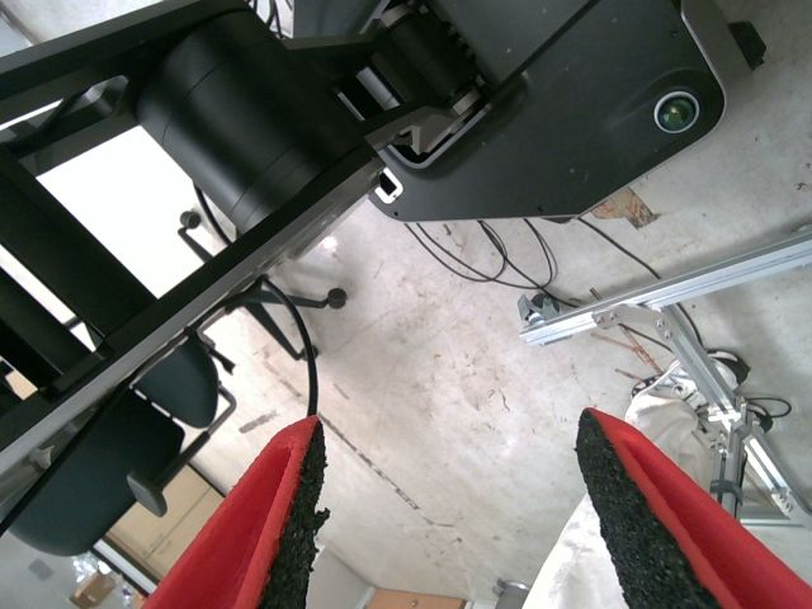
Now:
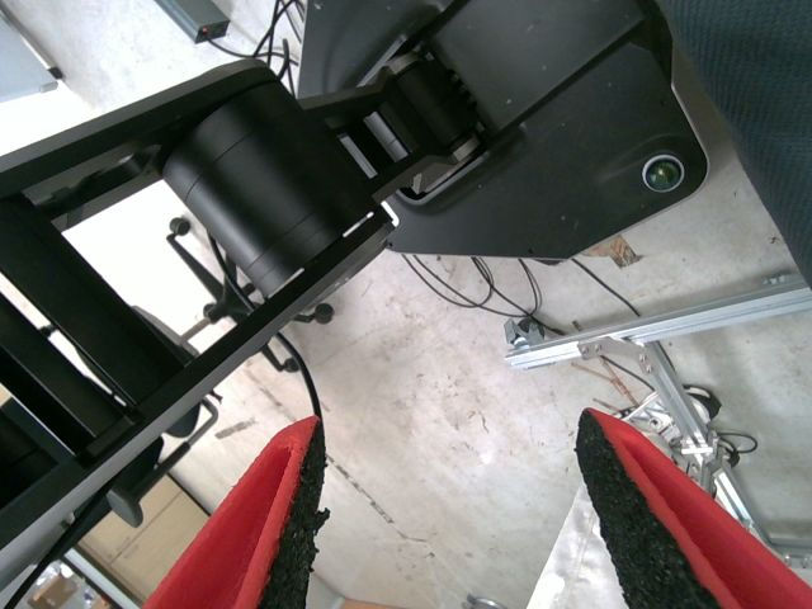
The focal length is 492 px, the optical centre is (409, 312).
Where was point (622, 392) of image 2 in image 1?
[645, 360]
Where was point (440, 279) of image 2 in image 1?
[452, 255]
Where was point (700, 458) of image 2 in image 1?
[728, 424]
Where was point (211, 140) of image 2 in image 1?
[181, 70]
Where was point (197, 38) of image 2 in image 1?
hidden
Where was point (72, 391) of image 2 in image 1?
[48, 338]
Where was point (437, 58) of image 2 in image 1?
[431, 11]
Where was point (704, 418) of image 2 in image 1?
[731, 383]
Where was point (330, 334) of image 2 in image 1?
[345, 319]
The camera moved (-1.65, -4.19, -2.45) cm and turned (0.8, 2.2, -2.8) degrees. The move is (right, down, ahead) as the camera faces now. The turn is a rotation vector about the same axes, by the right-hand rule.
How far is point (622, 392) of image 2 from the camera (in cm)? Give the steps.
Same point in image 1: (645, 360)
Lens distortion: small
Corrected for the turn = (645, 360) rotated by (-0.8, -2.2, 2.8) degrees = (620, 377)
Disparity in y = 377 − 392 = -15 px
Pixels from centre = 377 − 312 = 65 px
Depth = (focal length × move down − pixels from centre × move ahead) ÷ disparity = (492 × (-4.19) − 65 × (-2.45)) ÷ (-15) = (-2061.48 − (-159.25)) ÷ (-15) = -1902.23 ÷ (-15) = 126.8 cm
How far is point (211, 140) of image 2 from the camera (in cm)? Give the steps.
Same point in image 1: (181, 70)
Lens distortion: small
Corrected for the turn = (181, 70) rotated by (-0.8, -2.2, 2.8) degrees = (172, 63)
Disparity in y = 63 − 140 = -77 px
Pixels from centre = 63 − 312 = -249 px
Depth = (focal length × move down − pixels from centre × move ahead) ÷ disparity = (492 × (-4.19) − (-249) × (-2.45)) ÷ (-77) = (-2061.48 − 610.05) ÷ (-77) = -2671.53 ÷ (-77) = 34.7 cm
